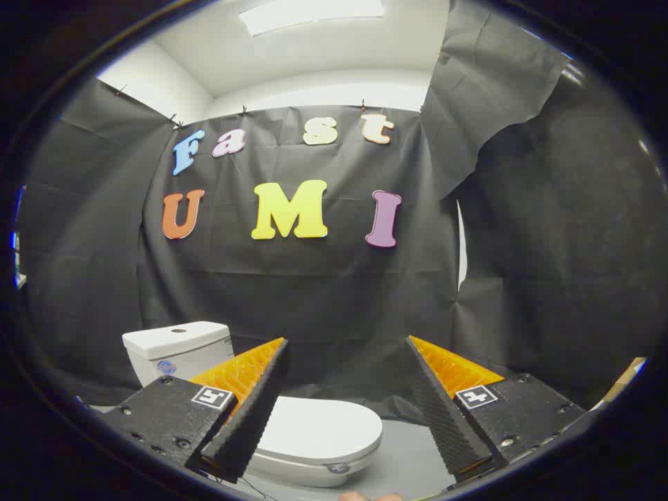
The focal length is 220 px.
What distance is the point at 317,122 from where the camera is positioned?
1.118 meters

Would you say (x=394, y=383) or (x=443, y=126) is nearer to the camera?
(x=443, y=126)

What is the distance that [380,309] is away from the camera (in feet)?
3.548

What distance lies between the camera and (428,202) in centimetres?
100.9

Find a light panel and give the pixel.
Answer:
[311, 14]

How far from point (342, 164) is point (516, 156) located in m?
0.837

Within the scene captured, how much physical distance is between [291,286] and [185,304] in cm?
67.9

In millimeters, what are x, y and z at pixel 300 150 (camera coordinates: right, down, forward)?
(-190, -628, 1111)

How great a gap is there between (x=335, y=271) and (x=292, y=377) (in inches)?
29.97

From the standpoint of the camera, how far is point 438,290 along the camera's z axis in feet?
3.063

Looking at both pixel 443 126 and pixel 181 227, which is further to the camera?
pixel 181 227

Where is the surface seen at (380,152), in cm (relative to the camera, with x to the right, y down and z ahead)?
(24.6, -61.1, 109.1)

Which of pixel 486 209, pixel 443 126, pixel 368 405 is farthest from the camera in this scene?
pixel 368 405

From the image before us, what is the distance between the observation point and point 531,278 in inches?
17.60

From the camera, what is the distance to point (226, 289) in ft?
3.609

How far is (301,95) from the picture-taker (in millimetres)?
1167

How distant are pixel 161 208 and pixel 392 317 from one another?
5.185ft

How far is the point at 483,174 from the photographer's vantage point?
2.045 feet
